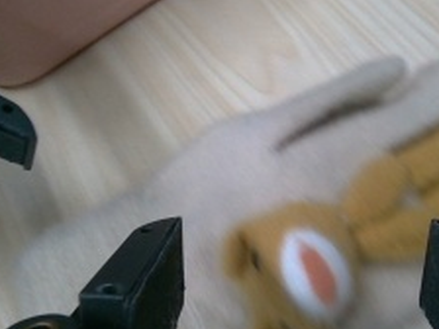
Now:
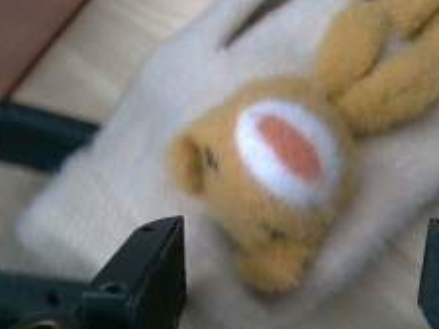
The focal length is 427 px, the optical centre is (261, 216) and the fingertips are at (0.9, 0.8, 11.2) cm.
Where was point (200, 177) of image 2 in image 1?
[243, 268]
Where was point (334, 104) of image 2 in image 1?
[353, 236]
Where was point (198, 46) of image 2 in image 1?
[258, 142]
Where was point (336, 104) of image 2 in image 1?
[354, 237]
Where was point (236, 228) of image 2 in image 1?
[257, 314]
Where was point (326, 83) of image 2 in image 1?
[351, 216]
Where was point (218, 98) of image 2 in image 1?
[266, 199]
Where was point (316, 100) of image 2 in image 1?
[341, 231]
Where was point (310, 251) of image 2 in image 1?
out of view
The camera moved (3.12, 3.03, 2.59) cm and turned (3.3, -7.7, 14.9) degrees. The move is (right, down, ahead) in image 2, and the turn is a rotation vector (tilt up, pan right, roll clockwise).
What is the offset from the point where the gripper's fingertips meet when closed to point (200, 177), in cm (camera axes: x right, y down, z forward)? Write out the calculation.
In image 1: (243, 268)
Lens distortion: small
Corrected for the turn = (243, 268) rotated by (-3.3, 7.7, -14.9) degrees = (317, 289)
Disparity in x = 317 - 200 = 117 px
Pixels from centre = 317 - 261 = 56 px
Depth = (focal length × move right - pixels from centre × move ahead) / disparity = (427 × 3.12 - 56 × 2.59) / 117 = (1332.24 - 145.04) / 117 = 1187.2 / 117 = 10.1 cm
Right of the camera = (x - centre x) × depth / focal length = (200 - 261) × 10.1 / 427 = -1.4 cm
Down from the camera = (y - centre y) × depth / focal length = (177 - 216) × 10.1 / 427 = -0.9 cm
From the fingertips = (right, down, depth) - fingertips = (-1.4, -0.9, 10.1) - (0.9, 0.8, 11.2) = (-2.3, -1.7, -1.1) cm
Would closing now pinch that exact spot? no
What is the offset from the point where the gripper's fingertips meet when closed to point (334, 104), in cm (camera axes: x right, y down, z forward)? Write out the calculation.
In image 1: (353, 236)
Lens distortion: small
Corrected for the turn = (353, 236) rotated by (-3.3, 7.7, -14.9) degrees = (420, 229)
Disparity in y = 229 - 104 = 125 px
Pixels from centre = 229 - 216 = 13 px
Depth = (focal length × move down - pixels from centre × move ahead) / disparity = (427 × 3.03 - 13 × 2.59) / 125 = (1293.81 - 33.67) / 125 = 1260.14 / 125 = 10.1 cm
Right of the camera = (x - centre x) × depth / focal length = (334 - 261) × 10.1 / 427 = 1.7 cm
Down from the camera = (y - centre y) × depth / focal length = (104 - 216) × 10.1 / 427 = -2.6 cm
From the fingertips = (right, down, depth) - fingertips = (1.7, -2.6, 10.1) - (0.9, 0.8, 11.2) = (0.8, -3.4, -1.1) cm
Would closing now pinch that exact spot? no
